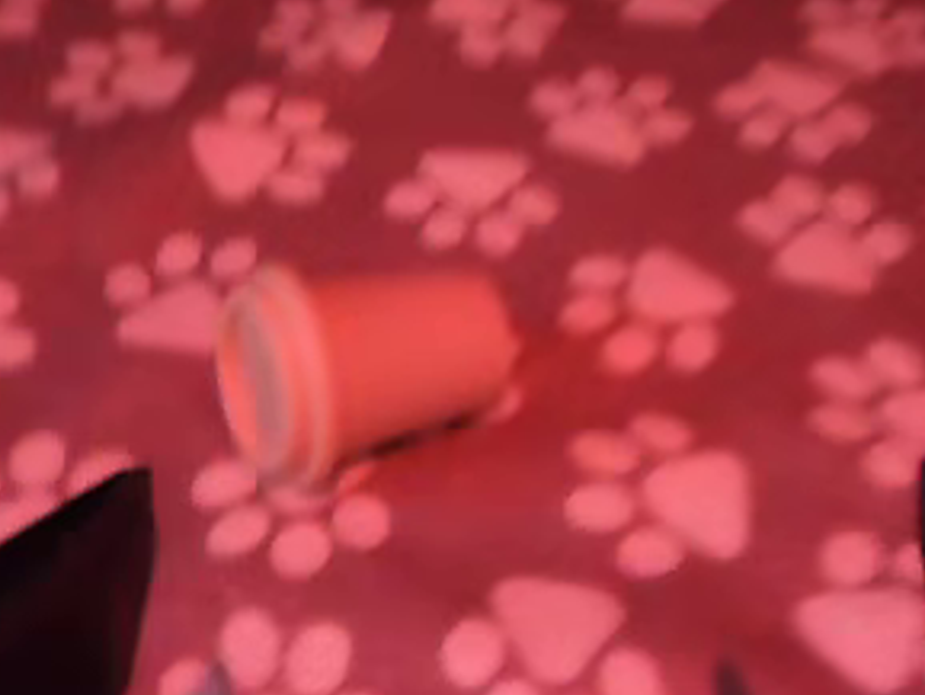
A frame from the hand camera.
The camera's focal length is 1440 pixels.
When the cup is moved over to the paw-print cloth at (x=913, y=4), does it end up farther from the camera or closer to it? Farther
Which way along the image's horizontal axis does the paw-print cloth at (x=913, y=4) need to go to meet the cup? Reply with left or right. Left
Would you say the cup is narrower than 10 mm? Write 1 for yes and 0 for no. 0
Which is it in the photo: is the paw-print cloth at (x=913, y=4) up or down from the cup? Up
